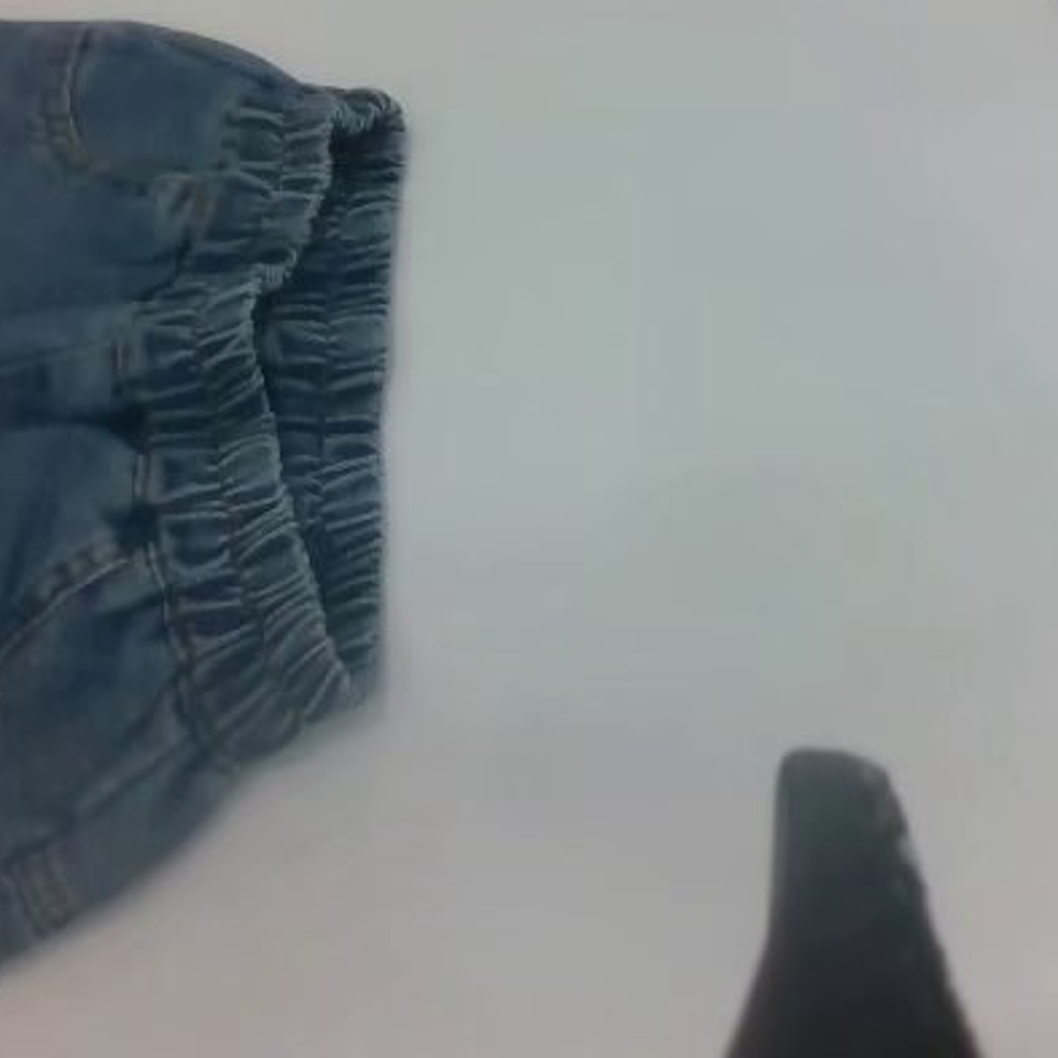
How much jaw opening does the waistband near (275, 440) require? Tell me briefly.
Just about 2.7 inches.
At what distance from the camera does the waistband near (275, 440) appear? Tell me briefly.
The depth is 18.6 inches.
